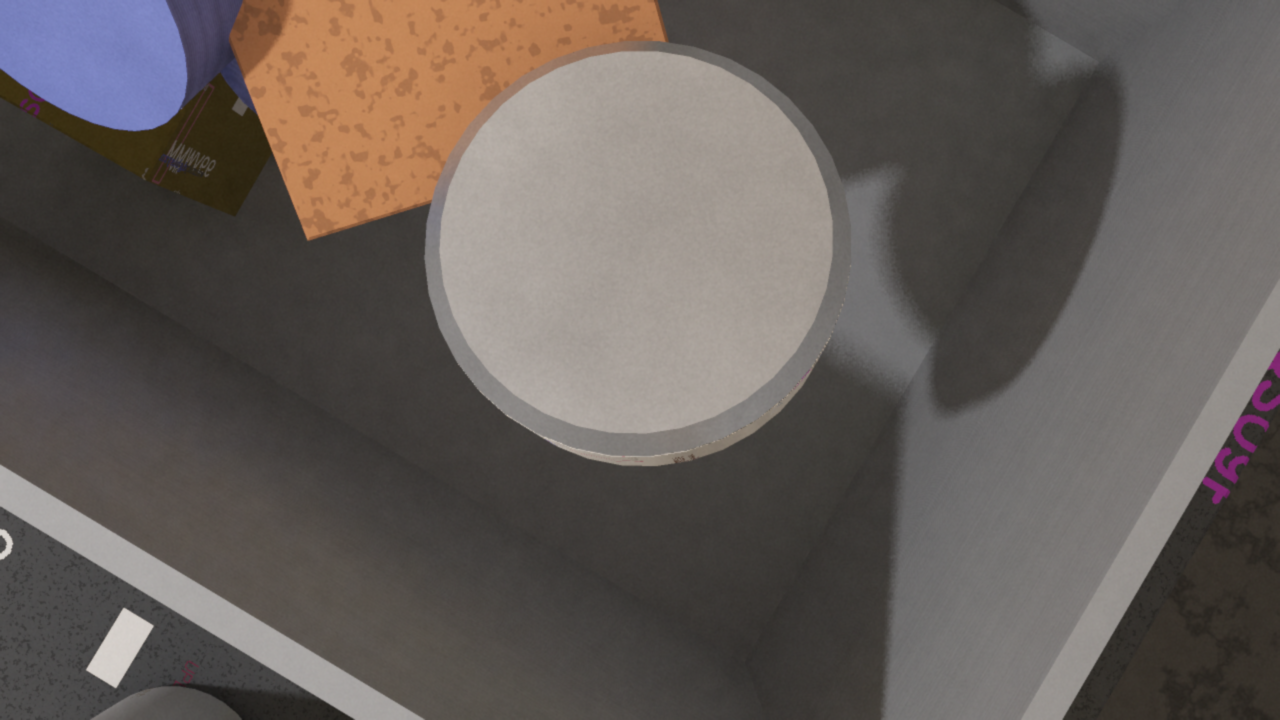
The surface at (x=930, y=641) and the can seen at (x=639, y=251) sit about 4.2 inches from each other.
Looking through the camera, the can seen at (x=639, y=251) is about 8.8 inches away.
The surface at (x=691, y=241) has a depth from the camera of 8.7 inches.
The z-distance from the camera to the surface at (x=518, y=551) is 14.3 inches.
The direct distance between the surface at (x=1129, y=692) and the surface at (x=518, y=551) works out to 38.2 inches.
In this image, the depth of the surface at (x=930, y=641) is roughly 9.7 inches.
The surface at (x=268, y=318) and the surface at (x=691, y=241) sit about 9.2 inches from each other.
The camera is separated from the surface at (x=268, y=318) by 16.0 inches.
